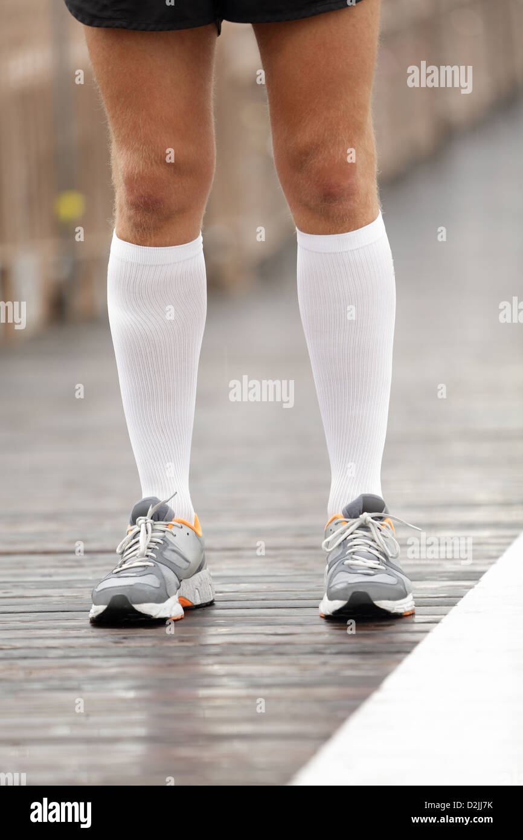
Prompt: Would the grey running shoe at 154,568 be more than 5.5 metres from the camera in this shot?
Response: No

